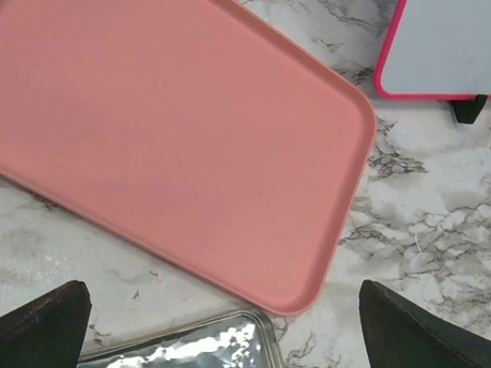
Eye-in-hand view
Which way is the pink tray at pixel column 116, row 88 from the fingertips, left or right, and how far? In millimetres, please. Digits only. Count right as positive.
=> -86
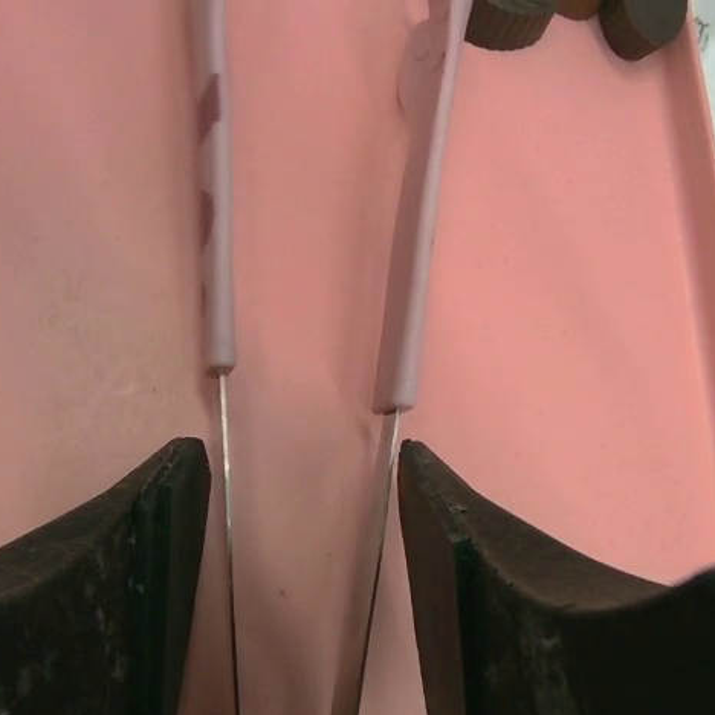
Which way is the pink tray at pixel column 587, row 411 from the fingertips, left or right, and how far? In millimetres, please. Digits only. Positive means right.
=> +79
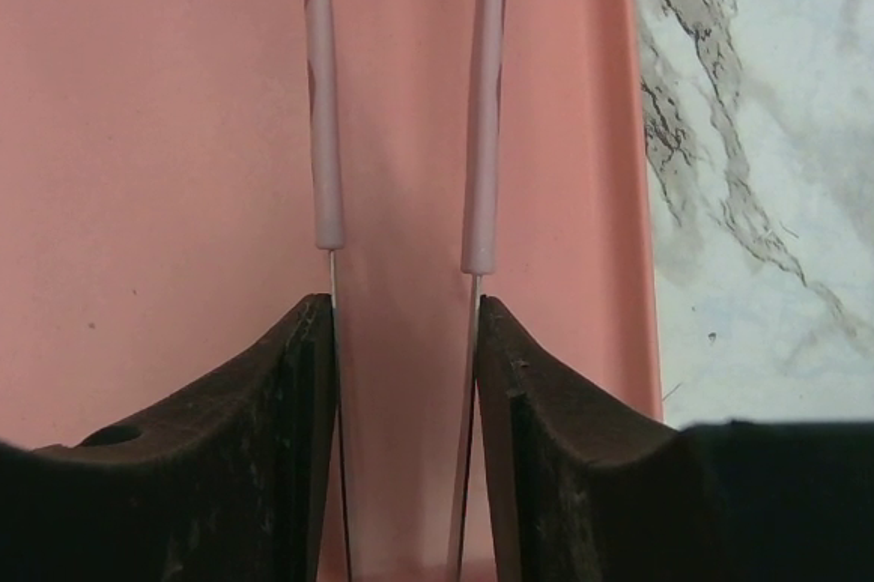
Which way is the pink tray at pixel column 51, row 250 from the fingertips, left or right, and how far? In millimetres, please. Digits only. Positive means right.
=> -84
